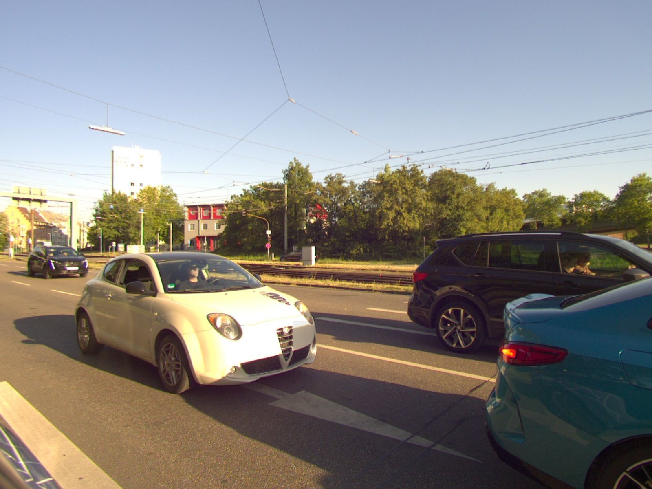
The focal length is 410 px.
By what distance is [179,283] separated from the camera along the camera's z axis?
19.3ft

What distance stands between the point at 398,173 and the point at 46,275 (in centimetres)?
3753

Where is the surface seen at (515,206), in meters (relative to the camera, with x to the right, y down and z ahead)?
(29.46, -5.72, 62.57)

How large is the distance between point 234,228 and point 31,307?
64.1 m

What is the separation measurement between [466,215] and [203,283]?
44.4m

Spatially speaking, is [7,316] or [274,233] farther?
[274,233]

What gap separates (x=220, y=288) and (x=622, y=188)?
90.2 meters

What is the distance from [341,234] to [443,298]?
1809 inches

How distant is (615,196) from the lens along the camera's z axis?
74.8m

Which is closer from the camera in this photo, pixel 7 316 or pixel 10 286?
pixel 7 316

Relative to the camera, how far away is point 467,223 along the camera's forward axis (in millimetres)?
48169

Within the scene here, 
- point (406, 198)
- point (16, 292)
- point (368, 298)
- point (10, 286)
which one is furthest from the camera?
point (406, 198)

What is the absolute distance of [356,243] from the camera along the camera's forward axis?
52.2 metres

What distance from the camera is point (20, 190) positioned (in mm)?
35900

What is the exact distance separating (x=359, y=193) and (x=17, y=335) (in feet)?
176

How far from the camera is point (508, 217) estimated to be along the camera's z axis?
193ft

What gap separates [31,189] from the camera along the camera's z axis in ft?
120

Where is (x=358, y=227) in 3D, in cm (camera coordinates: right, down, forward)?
(423, -210, 5214)

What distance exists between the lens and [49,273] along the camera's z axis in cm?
2080

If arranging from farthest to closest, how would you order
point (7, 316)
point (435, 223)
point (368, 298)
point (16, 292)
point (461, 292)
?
point (435, 223) → point (16, 292) → point (368, 298) → point (7, 316) → point (461, 292)

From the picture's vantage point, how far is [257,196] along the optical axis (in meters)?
69.0

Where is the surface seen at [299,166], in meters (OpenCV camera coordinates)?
(-3.91, -11.57, 61.72)

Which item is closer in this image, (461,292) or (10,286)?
(461,292)
